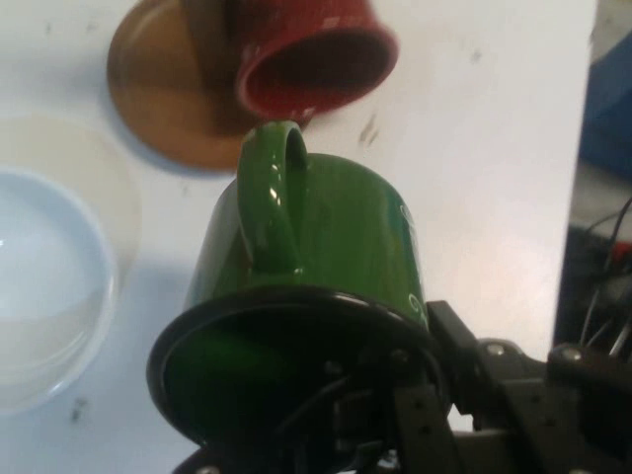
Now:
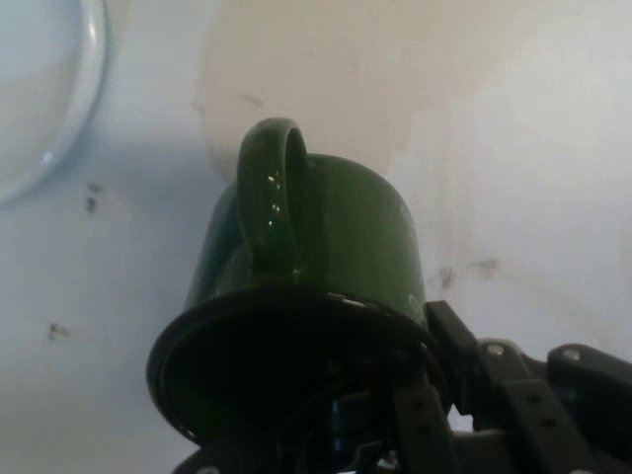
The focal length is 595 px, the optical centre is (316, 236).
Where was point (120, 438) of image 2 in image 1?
out of view
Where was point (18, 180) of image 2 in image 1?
[37, 389]
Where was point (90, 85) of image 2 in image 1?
[105, 323]
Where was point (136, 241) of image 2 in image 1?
[117, 440]
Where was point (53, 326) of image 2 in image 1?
out of view
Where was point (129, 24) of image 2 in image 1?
[138, 284]
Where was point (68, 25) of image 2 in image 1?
[96, 283]
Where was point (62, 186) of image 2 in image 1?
[68, 395]
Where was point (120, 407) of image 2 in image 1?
out of view
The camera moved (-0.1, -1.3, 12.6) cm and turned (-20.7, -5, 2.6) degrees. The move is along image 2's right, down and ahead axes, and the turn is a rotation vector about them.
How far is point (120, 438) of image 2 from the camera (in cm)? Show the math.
Same point in image 1: out of view, so can't triangulate
Depth by eye ~ 31.8 cm
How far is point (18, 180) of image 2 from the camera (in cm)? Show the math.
Same point in image 1: (37, 389)
Lens distortion: small
With the camera's turn undone = (37, 389) rotated by (20.7, 5, -2.6) degrees = (107, 180)
Shift in x = 107 - 18 = 89 px
Pixels from centre = 107 - 316 = -209 px
Depth = (focal length * move right - pixels from centre * move ahead) / shift = (595 * (-0.1) - (-209) * 12.6) / 89 = (-59.5 - (-2633.4)) / 89 = 2573.9 / 89 = 28.9 cm
